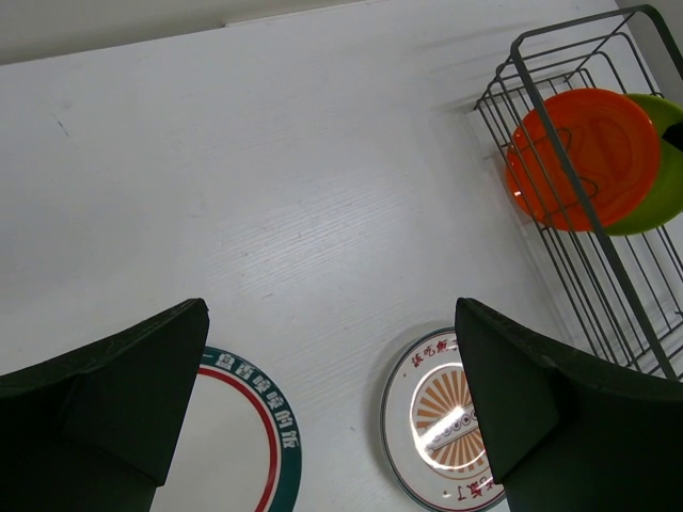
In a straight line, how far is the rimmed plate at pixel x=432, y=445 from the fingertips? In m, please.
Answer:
0.318 meters
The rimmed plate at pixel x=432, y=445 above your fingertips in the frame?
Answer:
No
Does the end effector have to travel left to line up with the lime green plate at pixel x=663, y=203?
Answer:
No
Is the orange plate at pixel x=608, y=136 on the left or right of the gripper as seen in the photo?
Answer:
Right
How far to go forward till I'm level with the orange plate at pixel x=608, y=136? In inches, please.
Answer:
11.0 inches
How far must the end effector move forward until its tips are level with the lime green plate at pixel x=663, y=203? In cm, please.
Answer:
23.0 centimeters
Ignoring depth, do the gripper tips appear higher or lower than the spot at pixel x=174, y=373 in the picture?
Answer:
Higher
